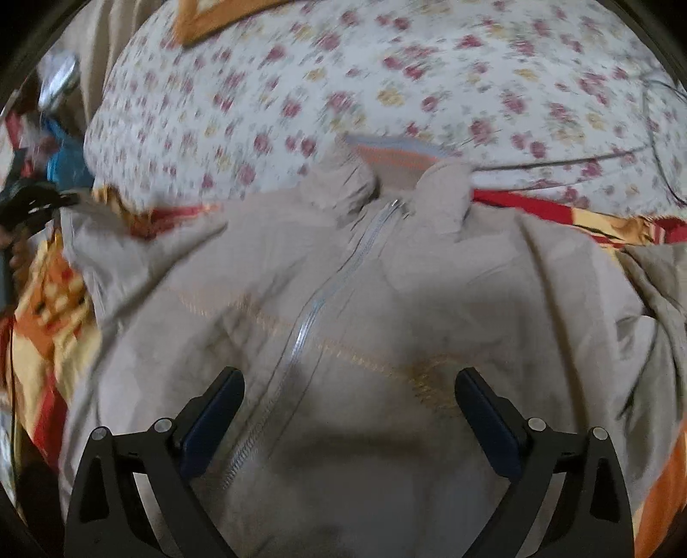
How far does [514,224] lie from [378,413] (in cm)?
17.9

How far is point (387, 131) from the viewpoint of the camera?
239 mm

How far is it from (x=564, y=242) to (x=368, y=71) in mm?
265

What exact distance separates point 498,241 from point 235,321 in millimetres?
187

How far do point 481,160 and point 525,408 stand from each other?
235 mm

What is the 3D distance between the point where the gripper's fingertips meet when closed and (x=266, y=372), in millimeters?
48

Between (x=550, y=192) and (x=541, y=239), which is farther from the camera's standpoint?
(x=550, y=192)

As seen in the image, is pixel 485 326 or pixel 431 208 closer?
pixel 485 326

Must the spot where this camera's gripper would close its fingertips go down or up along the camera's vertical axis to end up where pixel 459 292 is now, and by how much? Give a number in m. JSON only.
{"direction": "up", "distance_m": 0.038}

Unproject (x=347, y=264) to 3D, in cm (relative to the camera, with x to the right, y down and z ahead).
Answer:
(-0.1, -2.1, 19.1)

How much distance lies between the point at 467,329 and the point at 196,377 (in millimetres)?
157

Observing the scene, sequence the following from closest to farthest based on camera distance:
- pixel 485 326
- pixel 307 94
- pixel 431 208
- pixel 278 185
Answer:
pixel 485 326 → pixel 431 208 → pixel 307 94 → pixel 278 185

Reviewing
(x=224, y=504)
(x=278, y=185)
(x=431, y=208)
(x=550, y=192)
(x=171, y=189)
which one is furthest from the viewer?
(x=171, y=189)

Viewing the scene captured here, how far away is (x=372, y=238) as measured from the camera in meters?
0.207

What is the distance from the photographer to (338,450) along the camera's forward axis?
10.7cm

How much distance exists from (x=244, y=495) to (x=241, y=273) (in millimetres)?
157

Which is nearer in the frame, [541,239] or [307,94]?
[541,239]

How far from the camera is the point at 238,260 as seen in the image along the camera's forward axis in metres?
0.208

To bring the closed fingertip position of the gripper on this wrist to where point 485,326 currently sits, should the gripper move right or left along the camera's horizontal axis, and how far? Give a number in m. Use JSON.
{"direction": "right", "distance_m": 0.077}

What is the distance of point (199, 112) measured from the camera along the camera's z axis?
29.3 cm

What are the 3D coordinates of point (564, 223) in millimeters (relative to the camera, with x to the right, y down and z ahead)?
(226, -73, 200)

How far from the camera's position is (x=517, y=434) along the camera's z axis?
61 millimetres

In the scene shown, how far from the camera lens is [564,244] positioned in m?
0.133

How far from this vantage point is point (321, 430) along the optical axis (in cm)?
11.5

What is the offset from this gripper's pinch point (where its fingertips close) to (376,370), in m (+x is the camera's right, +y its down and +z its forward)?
(0.014, 0.003, 0.004)

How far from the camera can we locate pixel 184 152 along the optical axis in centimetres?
31.9

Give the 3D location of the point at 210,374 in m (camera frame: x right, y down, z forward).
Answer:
(-0.079, 0.046, 0.133)
